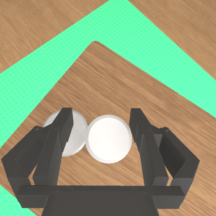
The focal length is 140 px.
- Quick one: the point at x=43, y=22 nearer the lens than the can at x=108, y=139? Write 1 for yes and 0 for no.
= 0
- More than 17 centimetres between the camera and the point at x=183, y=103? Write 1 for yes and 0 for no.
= 1
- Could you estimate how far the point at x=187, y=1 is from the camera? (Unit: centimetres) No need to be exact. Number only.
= 143
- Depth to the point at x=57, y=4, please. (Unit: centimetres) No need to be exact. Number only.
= 128
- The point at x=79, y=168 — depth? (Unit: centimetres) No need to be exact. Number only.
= 26
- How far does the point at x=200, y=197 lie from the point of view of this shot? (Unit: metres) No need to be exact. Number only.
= 0.27
